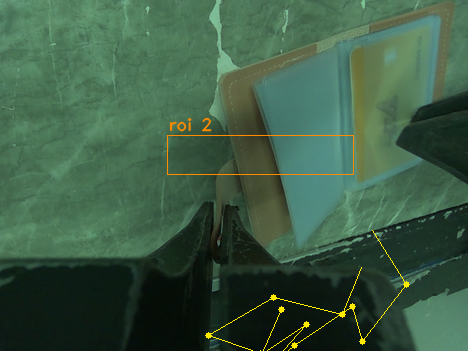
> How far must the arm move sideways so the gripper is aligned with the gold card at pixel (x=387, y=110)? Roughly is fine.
94 millimetres right
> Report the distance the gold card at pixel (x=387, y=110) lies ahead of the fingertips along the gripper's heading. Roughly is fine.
64 millimetres
